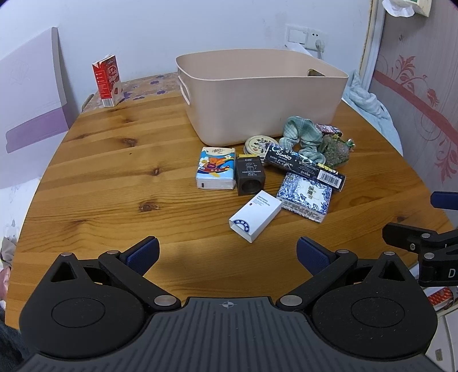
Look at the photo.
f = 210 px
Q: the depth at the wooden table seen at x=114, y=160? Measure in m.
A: Roughly 0.323 meters.
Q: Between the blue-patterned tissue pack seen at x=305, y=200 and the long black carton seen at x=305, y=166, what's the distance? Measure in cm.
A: Looks like 4.7 centimeters.
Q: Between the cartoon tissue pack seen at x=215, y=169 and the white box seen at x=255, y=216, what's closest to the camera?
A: The white box is closest.
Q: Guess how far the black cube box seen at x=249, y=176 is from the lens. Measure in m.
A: Close to 0.252 meters.
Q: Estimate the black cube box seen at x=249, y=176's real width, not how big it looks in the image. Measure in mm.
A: I'd estimate 36 millimeters.
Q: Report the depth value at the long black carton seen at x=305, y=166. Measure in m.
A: I'd say 0.258 meters.
